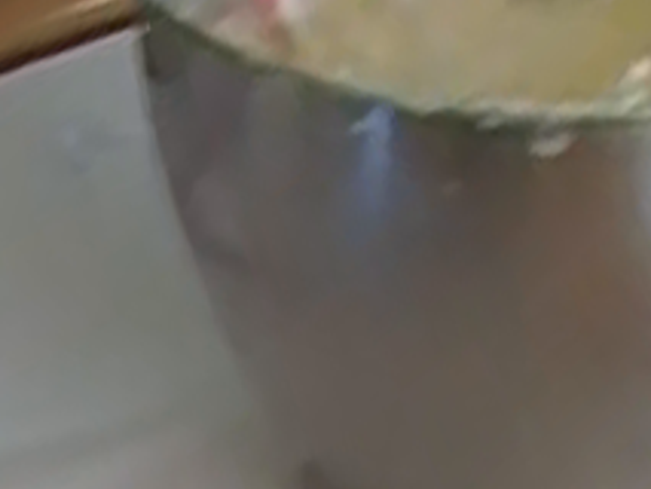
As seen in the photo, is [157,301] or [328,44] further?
[157,301]

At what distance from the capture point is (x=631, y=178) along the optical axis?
56.7 cm

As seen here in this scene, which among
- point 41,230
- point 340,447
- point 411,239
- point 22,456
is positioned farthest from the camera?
point 41,230

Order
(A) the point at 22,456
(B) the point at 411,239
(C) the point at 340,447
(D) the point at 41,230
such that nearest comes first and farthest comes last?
(B) the point at 411,239
(C) the point at 340,447
(A) the point at 22,456
(D) the point at 41,230

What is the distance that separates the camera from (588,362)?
60.9cm

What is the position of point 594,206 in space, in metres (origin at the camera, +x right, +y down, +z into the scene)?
(0.073, -0.011, 0.577)

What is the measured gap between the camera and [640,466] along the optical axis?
24.92 inches

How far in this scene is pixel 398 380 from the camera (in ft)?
2.166

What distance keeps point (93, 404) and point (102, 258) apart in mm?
84

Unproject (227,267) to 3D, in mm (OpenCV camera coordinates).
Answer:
(-33, 8, 710)

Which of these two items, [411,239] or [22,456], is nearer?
[411,239]

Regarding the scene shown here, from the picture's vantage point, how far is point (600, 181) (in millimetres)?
570

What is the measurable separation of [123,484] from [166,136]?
153 mm

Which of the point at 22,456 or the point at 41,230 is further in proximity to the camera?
the point at 41,230

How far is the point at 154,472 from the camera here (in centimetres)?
75.9

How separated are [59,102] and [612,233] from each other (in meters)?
0.495

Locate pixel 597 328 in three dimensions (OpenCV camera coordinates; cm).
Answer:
(7.7, 2.4, 60.1)

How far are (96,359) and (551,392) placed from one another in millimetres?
253

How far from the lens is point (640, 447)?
62.3 cm

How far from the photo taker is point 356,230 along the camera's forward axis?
0.626 metres

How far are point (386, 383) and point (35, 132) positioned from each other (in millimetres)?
390

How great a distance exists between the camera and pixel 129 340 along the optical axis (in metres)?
0.823

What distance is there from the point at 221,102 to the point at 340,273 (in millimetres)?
67
